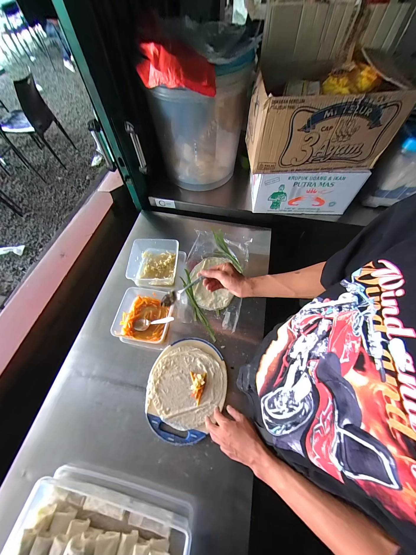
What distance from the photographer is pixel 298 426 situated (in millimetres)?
279

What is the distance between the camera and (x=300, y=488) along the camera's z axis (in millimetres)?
344

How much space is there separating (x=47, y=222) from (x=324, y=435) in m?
2.807

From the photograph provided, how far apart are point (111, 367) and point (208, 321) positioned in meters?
0.330

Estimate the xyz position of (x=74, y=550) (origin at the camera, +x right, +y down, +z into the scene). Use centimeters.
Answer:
(-26.7, 54.4, 41.5)

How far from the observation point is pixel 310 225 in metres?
0.907

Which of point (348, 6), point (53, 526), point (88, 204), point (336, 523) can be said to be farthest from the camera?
point (88, 204)

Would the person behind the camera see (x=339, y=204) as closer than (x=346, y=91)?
No

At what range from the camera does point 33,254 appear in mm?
1984

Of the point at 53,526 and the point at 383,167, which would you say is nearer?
the point at 53,526

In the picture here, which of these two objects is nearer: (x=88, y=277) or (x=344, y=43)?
(x=344, y=43)

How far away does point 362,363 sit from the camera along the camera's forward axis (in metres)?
0.229

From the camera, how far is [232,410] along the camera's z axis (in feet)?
1.689

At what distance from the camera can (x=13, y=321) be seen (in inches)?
29.00

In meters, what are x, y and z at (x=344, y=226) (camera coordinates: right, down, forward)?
(0.574, -0.215, 0.879)

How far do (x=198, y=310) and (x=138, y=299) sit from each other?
21.5 cm

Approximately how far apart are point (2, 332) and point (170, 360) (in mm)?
602

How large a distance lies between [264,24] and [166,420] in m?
1.139

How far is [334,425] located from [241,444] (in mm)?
281

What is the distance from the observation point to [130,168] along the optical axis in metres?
0.810

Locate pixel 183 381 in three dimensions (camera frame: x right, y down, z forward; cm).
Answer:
(-7.1, 30.2, 60.5)

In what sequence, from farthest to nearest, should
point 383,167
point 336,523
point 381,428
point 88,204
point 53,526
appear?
point 88,204
point 383,167
point 53,526
point 336,523
point 381,428

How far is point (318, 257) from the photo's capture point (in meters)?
1.017
